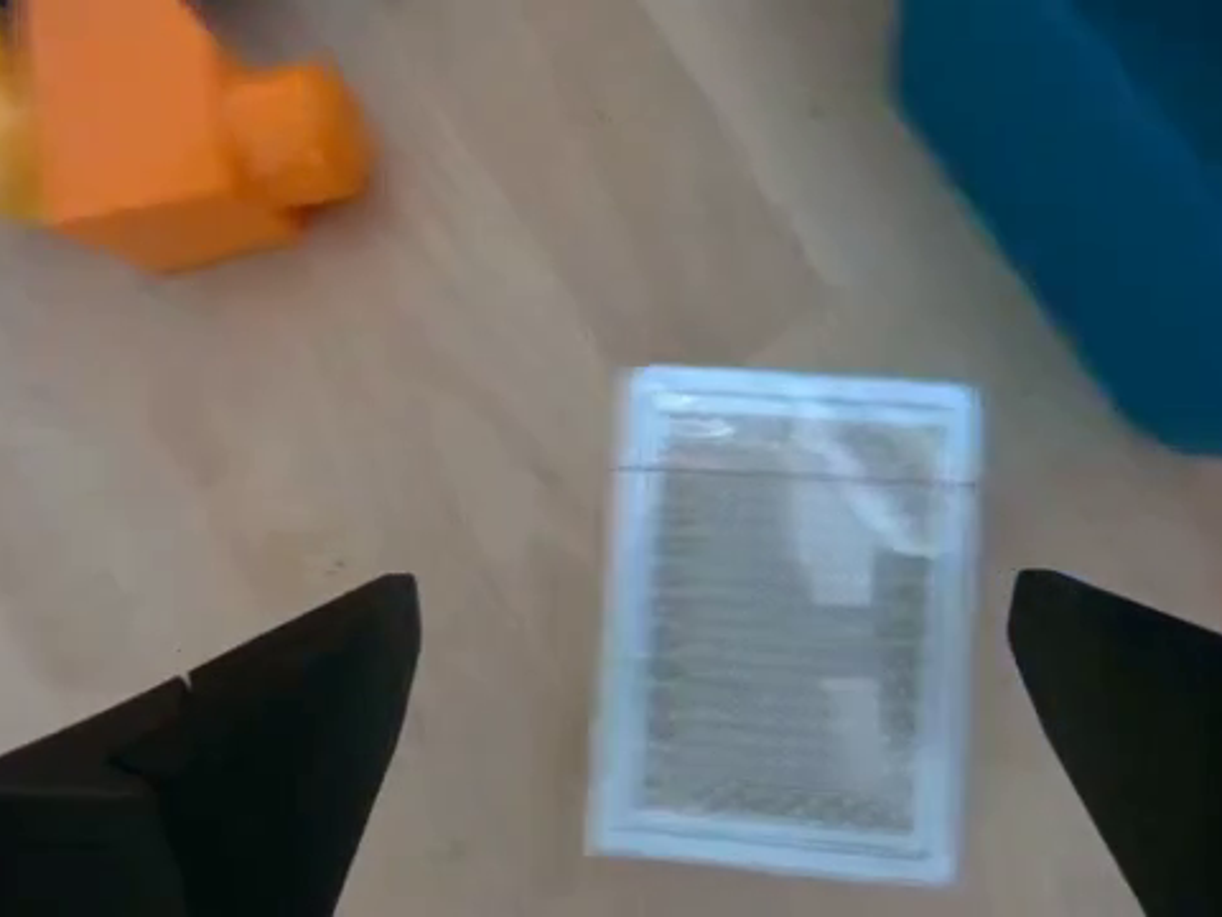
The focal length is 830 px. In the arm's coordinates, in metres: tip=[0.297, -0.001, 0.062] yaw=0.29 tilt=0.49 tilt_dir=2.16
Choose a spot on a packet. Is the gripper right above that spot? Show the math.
Packet: pixel (785, 612)
Spot straight below the gripper: (730, 585)
Error right in the picture ≈ 0.011 m
Error up in the picture ≈ -0.005 m
Picture right, in the arm's axes = (cos(yaw), sin(yaw)) = (cos(0.29), sin(0.29)) = (0.958, 0.286)
Picture up, in the arm's axes = (-sin(yaw), cos(yaw)) = (-0.286, 0.958)
Move = error right × picture right + error up × picture up = 0.011 × (0.958, 0.286) + (-0.005) × (-0.286, 0.958) = (0.012, -0.002) m
Goal = tip + move = (0.297, -0.001) + (0.012, -0.002) = (0.309, -0.003) m
Length of the move = √(0.012² + (-0.002)²) = 0.012 m
Lined up (within 0.02 m)? 0.012 < 0.02, so yes
